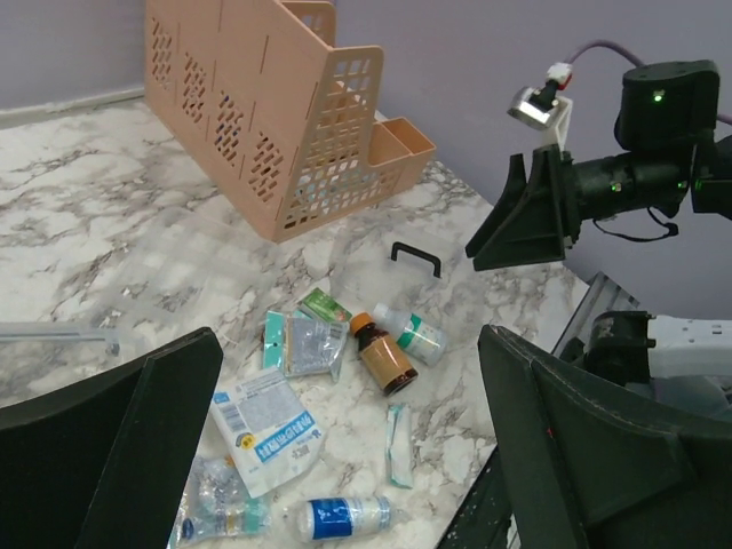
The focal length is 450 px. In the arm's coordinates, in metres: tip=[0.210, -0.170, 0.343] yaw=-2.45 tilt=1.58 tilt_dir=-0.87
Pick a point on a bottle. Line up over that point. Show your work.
Bottle: pixel (423, 340)
Going straight down, the gripper lands at: (225, 535)
Gap right in the picture ≈ 0.190 m
Gap up in the picture ≈ 0.220 m
Picture right, in the arm's axes = (cos(yaw), sin(yaw)) = (cos(-2.45), sin(-2.45)) = (-0.770, -0.638)
Picture up, in the arm's axes = (-sin(yaw), cos(yaw)) = (0.638, -0.770)
Move = gap right × picture right + gap up × picture up = 0.190 × (-0.770, -0.638) + 0.220 × (0.638, -0.770) = (-0.006, -0.291) m
New position = tip + move = (0.210, -0.170) + (-0.006, -0.291) = (0.204, -0.461) m
Length of the move = √((-0.006)² + (-0.291)²) = 0.291 m
Lined up before moving (within 0.02 m)? 0.291 ≥ 0.02, so no
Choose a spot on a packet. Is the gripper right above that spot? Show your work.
Packet: pixel (272, 437)
Going straight down, the gripper lands at: (225, 535)
Gap right in the picture ≈ 0.025 m
Gap up in the picture ≈ 0.080 m
Picture right, in the arm's axes = (cos(yaw), sin(yaw)) = (cos(-2.45), sin(-2.45)) = (-0.770, -0.638)
Picture up, in the arm's axes = (-sin(yaw), cos(yaw)) = (0.638, -0.770)
Move = gap right × picture right + gap up × picture up = 0.025 × (-0.770, -0.638) + 0.080 × (0.638, -0.770) = (0.032, -0.078) m
New position = tip + move = (0.210, -0.170) + (0.032, -0.078) = (0.242, -0.248) m
Length of the move = √(0.032² + (-0.078)²) = 0.084 m
Lined up (within 0.02 m)? 0.084 ≥ 0.02, so no
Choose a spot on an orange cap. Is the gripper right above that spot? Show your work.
Orange cap: pixel (359, 320)
Going straight down, the gripper lands at: (225, 535)
Gap right in the picture ≈ 0.108 m
Gap up in the picture ≈ 0.231 m
Picture right, in the arm's axes = (cos(yaw), sin(yaw)) = (cos(-2.45), sin(-2.45)) = (-0.770, -0.638)
Picture up, in the arm's axes = (-sin(yaw), cos(yaw)) = (0.638, -0.770)
Move = gap right × picture right + gap up × picture up = 0.108 × (-0.770, -0.638) + 0.231 × (0.638, -0.770) = (0.064, -0.247) m
New position = tip + move = (0.210, -0.170) + (0.064, -0.247) = (0.274, -0.417) m
Length of the move = √(0.064² + (-0.247)²) = 0.255 m
Lined up (within 0.02 m)? 0.255 ≥ 0.02, so no
